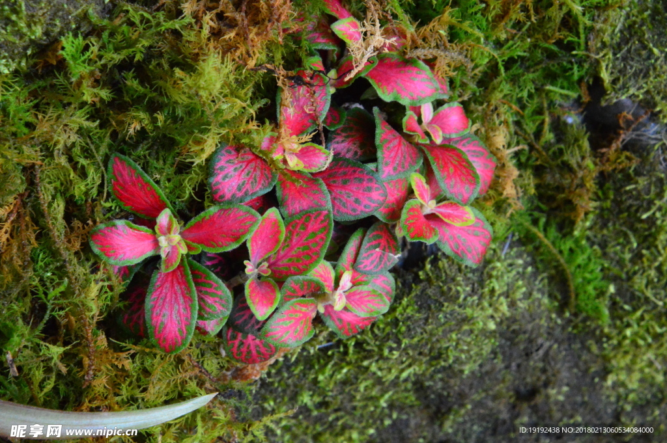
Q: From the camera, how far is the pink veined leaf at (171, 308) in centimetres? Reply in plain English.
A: About 25.6 cm from the camera.
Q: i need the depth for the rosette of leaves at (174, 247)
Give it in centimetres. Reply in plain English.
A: About 25.9 cm.
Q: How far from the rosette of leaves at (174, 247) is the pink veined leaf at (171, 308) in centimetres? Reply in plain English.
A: They're about 2.5 cm apart.
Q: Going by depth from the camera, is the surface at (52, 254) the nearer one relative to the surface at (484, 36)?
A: yes
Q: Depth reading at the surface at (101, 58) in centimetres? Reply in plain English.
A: The camera is 25.3 cm from the surface at (101, 58).
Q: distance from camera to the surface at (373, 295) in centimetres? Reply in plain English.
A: Approximately 28.5 cm.
